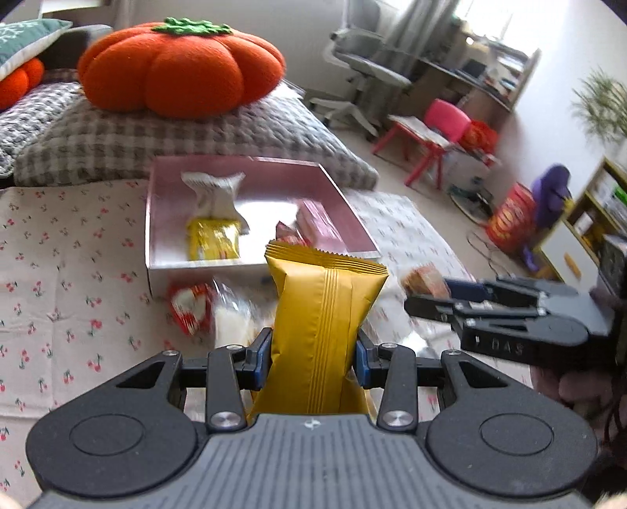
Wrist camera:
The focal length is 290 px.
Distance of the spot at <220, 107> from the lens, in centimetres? ~35.1 centimetres
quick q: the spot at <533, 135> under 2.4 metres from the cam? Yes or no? yes
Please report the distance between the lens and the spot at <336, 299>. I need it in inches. ~5.3 inches
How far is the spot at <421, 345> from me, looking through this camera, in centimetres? ~29.8 centimetres
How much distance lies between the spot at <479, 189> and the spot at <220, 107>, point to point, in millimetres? ~1708 millimetres
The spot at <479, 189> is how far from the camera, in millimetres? ~1558 millimetres
